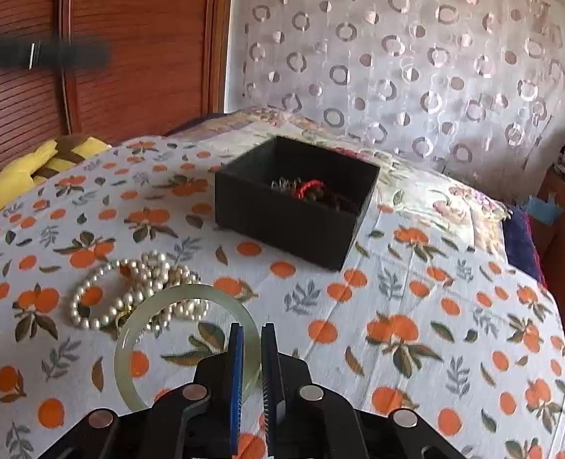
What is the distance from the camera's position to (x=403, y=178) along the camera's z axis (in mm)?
1128

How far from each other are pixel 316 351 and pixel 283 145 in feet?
0.778

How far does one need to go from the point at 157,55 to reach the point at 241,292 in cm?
111.0

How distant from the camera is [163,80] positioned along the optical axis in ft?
3.382

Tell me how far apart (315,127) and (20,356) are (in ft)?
4.731

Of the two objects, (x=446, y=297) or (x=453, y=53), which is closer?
(x=446, y=297)

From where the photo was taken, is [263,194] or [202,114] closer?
[263,194]

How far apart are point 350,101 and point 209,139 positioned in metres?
1.296

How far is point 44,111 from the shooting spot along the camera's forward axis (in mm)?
645

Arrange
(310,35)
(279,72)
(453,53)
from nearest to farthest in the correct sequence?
1. (453,53)
2. (310,35)
3. (279,72)

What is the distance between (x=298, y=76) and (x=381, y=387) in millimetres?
2185

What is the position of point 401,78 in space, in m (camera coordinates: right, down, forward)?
(0.798, -1.002, 1.699)

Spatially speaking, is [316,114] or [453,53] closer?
[453,53]

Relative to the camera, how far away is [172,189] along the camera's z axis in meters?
0.330

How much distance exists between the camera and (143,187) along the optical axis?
1.079ft

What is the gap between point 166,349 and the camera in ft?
0.567

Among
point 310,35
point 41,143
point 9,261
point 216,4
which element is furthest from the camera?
point 310,35

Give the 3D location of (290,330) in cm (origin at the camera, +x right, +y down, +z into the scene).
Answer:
(0.6, 6.9, 20.0)

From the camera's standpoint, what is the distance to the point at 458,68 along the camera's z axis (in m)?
1.485

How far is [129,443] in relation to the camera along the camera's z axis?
5.4 centimetres

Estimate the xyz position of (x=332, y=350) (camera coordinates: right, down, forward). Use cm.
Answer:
(3.5, 8.0, 19.0)

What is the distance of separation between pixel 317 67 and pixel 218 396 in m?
2.196

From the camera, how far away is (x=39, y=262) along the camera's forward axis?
0.211 metres
